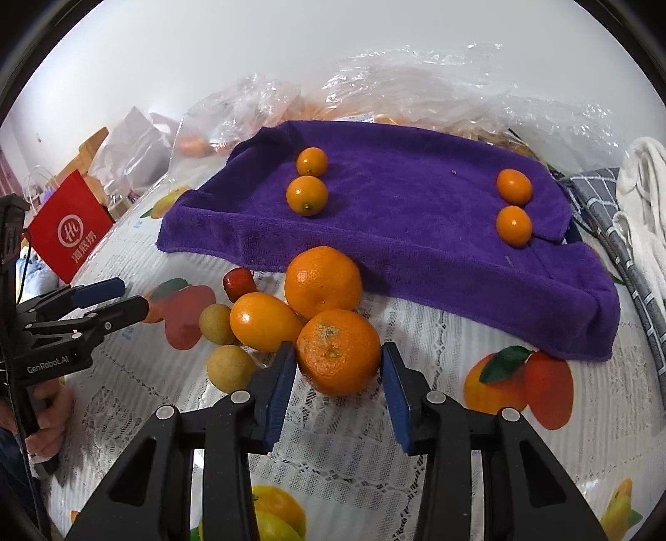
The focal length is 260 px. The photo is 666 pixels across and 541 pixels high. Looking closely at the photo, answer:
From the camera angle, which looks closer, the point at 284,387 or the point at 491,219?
the point at 284,387

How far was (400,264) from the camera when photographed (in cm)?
13.7

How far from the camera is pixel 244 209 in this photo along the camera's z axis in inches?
8.77

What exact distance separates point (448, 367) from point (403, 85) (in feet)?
1.124

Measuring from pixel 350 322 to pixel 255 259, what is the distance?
0.094 metres

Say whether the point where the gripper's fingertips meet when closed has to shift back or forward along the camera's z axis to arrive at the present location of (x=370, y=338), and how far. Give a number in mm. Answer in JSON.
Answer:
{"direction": "back", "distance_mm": 20}

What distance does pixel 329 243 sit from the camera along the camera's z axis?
14.5cm

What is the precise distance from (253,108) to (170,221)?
22.2 cm

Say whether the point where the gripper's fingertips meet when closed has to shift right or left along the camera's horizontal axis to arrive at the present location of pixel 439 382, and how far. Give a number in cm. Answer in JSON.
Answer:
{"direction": "right", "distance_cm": 5.3}

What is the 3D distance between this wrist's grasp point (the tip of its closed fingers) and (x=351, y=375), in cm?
2.9

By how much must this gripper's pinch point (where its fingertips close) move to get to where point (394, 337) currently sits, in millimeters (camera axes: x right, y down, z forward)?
(31, -6, 12)

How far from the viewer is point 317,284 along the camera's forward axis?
0.414ft

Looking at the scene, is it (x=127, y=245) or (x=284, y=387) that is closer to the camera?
(x=284, y=387)

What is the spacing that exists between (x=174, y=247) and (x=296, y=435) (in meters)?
0.191

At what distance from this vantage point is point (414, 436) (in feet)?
0.209

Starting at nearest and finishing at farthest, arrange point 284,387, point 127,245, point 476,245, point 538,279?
point 284,387, point 538,279, point 476,245, point 127,245

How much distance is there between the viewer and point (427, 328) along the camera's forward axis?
142mm

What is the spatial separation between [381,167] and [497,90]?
20.2cm

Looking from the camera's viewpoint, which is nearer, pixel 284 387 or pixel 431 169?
pixel 284 387

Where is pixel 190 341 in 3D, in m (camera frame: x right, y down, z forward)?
(-0.098, 0.038, 0.148)

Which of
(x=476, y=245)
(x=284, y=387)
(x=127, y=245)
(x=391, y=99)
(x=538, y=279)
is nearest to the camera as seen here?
(x=284, y=387)

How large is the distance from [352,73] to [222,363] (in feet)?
1.270

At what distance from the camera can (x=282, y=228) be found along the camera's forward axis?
0.497 feet

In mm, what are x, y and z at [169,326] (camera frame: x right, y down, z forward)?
(-122, 31, 155)

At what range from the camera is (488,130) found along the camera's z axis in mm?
226

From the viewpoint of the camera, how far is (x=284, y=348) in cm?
10.7

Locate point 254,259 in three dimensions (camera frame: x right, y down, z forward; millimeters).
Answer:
(-58, -16, 172)
